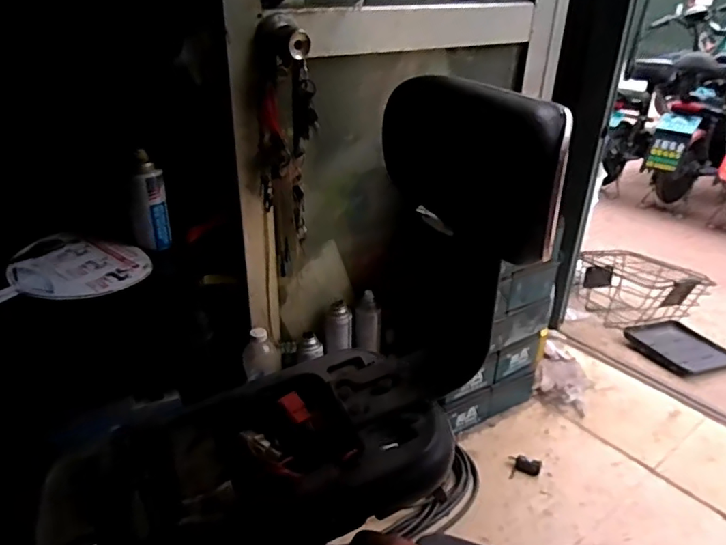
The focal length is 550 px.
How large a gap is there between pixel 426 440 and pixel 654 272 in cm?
174.3

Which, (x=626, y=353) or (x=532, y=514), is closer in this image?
(x=532, y=514)

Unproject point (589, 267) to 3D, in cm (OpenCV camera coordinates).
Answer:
(75.9, -1.6, 186.6)

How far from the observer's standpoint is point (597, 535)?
40.92 inches

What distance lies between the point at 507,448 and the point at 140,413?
2.570 ft

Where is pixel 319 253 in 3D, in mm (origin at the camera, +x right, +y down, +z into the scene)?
(-90, -37, 1104)

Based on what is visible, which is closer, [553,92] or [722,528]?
[722,528]

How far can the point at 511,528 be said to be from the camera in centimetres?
104.2

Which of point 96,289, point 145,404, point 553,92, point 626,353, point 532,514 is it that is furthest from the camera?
point 626,353

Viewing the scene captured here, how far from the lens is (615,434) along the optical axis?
4.176 ft

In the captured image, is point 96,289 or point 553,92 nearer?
point 96,289

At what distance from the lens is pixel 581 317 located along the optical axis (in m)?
1.729

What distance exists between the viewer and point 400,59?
1074mm

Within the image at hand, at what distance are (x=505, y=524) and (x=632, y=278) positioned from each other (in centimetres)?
112.5

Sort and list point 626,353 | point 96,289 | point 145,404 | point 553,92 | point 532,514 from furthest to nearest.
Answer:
point 626,353 > point 553,92 > point 532,514 > point 145,404 > point 96,289

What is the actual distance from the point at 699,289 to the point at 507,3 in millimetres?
1105

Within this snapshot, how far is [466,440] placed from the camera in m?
1.248

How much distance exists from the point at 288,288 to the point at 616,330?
1142 mm

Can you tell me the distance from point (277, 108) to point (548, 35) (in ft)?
2.263

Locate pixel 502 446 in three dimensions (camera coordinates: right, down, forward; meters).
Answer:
(0.311, 0.391, 1.231)

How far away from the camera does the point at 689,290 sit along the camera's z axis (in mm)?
1681

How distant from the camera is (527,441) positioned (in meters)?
1.248

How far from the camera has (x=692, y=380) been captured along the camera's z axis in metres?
1.491
